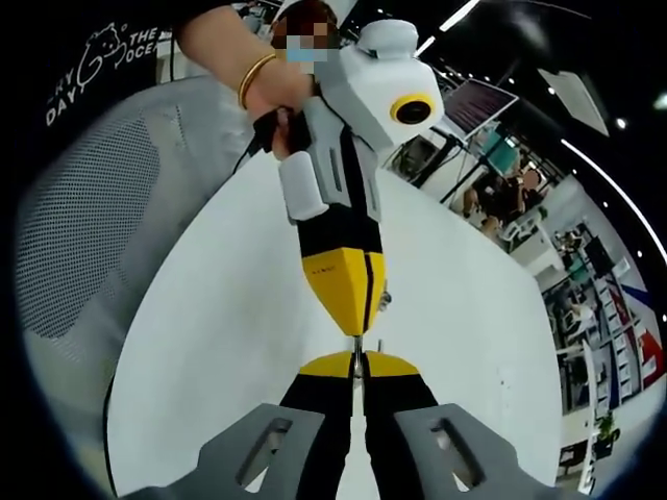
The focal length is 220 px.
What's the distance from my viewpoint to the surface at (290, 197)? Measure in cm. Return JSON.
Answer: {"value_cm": 9.7}
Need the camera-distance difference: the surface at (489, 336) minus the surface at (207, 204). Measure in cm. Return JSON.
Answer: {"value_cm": 11.5}
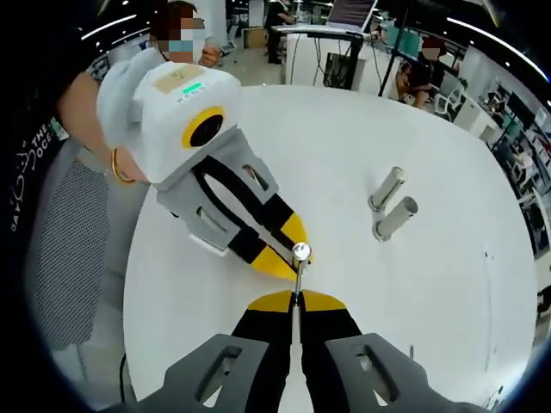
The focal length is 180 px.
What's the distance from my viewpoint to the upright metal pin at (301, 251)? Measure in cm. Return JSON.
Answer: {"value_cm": 12.1}
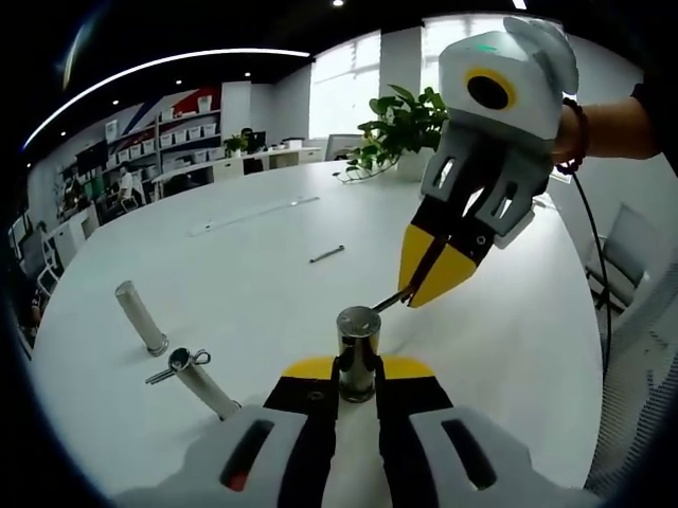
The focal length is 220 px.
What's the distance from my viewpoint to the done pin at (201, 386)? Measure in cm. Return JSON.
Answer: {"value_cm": 7.4}
